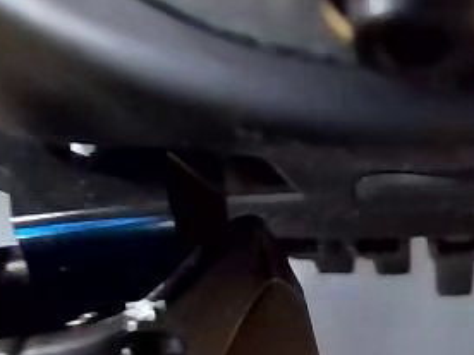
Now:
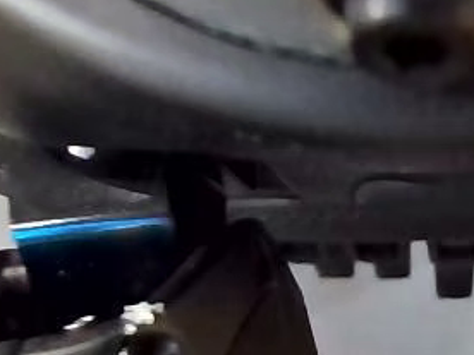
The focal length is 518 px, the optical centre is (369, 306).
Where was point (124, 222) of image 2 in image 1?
moved
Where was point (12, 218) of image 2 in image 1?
on the gripper
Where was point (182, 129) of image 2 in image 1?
on the gripper
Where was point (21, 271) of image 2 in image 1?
on the gripper
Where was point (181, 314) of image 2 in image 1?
on the gripper
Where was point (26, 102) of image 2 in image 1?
on the gripper
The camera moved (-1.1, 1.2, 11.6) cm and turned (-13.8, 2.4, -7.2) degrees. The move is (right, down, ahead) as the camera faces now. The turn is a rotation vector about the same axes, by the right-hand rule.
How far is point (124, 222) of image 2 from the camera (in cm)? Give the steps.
Match in image 1: it moved, so can't triangulate
Estimated depth ≈ 6.5 cm
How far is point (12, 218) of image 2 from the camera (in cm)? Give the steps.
Match in image 1: it moves with the camera, so can't triangulate
Estimated depth ≈ 6.7 cm
